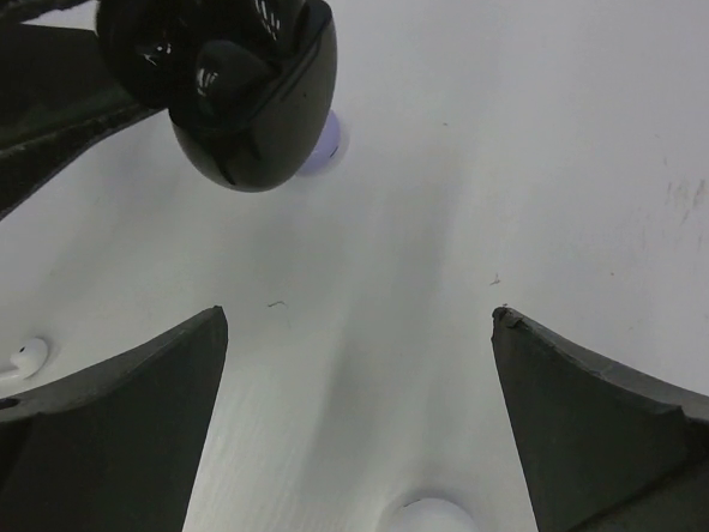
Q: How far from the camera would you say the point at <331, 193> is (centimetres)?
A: Around 28.0 cm.
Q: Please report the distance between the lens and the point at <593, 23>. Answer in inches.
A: Around 13.2 in.
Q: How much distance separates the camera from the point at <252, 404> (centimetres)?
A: Around 24.0 cm.
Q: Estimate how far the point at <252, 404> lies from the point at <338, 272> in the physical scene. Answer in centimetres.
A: Around 8.4 cm.
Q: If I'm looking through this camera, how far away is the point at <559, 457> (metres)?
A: Around 0.099 m.
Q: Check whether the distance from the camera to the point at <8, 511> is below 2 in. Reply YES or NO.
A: NO.
